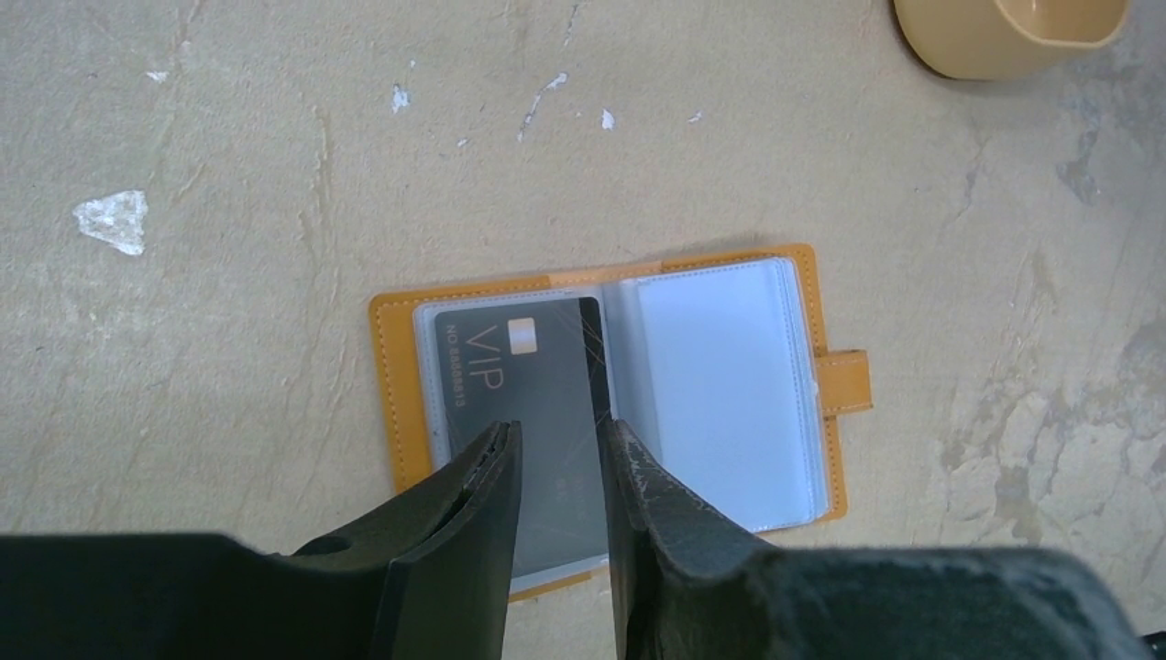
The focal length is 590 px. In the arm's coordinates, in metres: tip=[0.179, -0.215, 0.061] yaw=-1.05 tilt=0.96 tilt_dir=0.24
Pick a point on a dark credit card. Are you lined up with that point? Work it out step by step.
Dark credit card: pixel (524, 371)
Where the gripper would land, going straight down: (510, 421)
Error right in the picture ≈ 0.000 m
Error up in the picture ≈ 0.016 m
Picture right, in the arm's axes = (cos(yaw), sin(yaw)) = (cos(-1.05), sin(-1.05)) = (0.498, -0.867)
Picture up, in the arm's axes = (-sin(yaw), cos(yaw)) = (0.867, 0.498)
Move = error right × picture right + error up × picture up = 0.000 × (0.498, -0.867) + 0.016 × (0.867, 0.498) = (0.014, 0.008) m
Goal = tip + move = (0.179, -0.215) + (0.014, 0.008) = (0.193, -0.207) m
Length of the move = √(0.014² + 0.008²) = 0.016 m
Lined up (within 0.02 m)? 0.016 < 0.02, so yes
